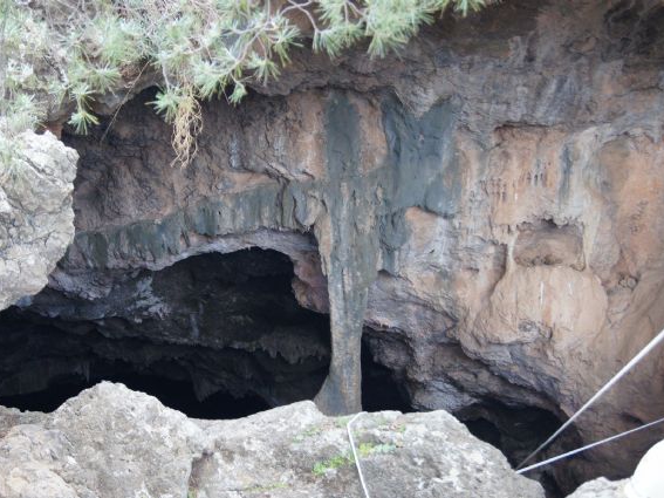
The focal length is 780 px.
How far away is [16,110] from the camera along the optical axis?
11.7ft

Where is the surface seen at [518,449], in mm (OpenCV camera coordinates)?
(1594, 1714, 6699)

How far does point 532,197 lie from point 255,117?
198 cm

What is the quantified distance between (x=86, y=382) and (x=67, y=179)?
5.63 m

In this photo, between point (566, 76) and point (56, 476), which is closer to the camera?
point (56, 476)

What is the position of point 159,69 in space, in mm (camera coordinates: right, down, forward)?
(-874, -910, 3969)

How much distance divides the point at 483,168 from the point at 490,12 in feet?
4.37

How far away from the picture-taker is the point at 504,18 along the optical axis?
431 centimetres

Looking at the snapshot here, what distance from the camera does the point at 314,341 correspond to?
715 centimetres

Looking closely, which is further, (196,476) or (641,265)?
(641,265)

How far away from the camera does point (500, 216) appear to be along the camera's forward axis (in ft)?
18.1

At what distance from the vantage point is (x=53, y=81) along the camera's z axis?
3958 mm

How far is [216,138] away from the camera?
5381 millimetres

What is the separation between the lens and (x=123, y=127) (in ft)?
17.4

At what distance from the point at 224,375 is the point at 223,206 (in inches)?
117

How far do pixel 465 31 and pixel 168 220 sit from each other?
2.55 metres

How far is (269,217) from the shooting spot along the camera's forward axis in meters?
5.55

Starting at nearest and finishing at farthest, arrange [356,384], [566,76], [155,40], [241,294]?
1. [155,40]
2. [566,76]
3. [356,384]
4. [241,294]

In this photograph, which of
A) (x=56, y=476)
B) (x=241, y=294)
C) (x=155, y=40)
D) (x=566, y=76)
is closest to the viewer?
(x=56, y=476)

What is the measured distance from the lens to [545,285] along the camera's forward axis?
5.54 meters

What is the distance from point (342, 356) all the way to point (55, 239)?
266 centimetres

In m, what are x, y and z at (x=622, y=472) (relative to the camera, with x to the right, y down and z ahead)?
(2.06, 1.58, 5.54)

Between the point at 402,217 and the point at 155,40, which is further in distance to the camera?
the point at 402,217
